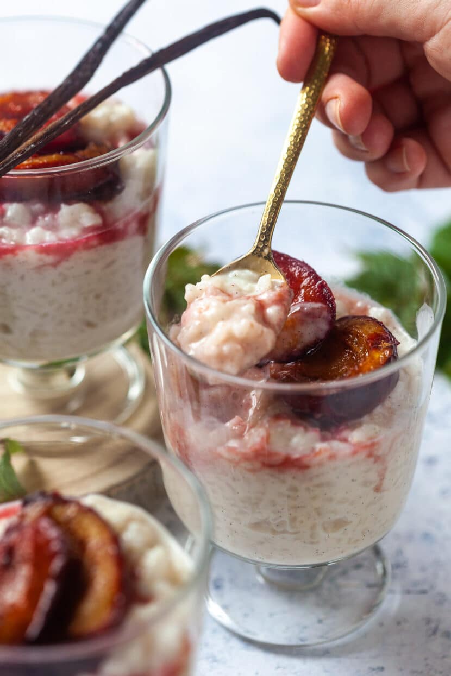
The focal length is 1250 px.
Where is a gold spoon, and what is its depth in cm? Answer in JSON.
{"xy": [288, 163], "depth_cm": 40.4}
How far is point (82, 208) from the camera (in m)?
0.43
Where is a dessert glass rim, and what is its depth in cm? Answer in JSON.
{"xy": [295, 386], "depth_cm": 33.5}
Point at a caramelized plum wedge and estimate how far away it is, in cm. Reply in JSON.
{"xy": [94, 568], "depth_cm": 29.6}
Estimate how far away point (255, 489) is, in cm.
36.0
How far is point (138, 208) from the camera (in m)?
0.44
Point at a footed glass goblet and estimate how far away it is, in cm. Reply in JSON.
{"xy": [303, 435], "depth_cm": 35.1}
